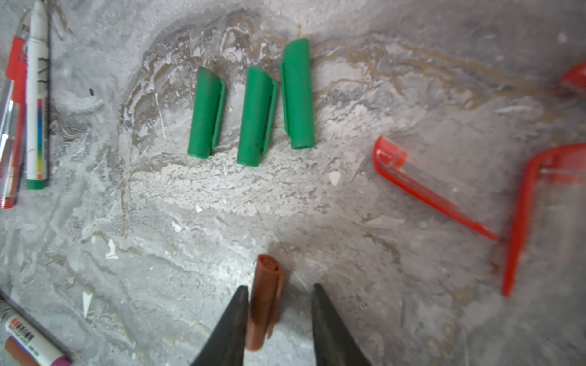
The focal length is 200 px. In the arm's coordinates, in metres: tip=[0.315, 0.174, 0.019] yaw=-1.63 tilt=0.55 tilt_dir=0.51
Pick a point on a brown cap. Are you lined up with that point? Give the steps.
Brown cap: pixel (269, 273)
Spot straight below the gripper: (283, 296)
Gap right in the image ~ -0.005 m
Gap up in the image ~ 0.012 m
Image right, in the arm's axes = (cos(yaw), sin(yaw)) = (cos(-1.63), sin(-1.63)) = (-0.059, -0.998)
Image up, in the arm's axes = (-sin(yaw), cos(yaw)) = (0.998, -0.059)
Move = gap right * image right + gap up * image up = -0.005 * (-0.059, -0.998) + 0.012 * (0.998, -0.059) = (0.012, 0.004) m
New position = tip + move = (0.315, 0.174) + (0.012, 0.004) = (0.327, 0.178) m
Distance to move = sqrt(0.012**2 + 0.004**2) = 0.013 m
Lined up (within 0.02 m)? 0.013 < 0.02, so yes
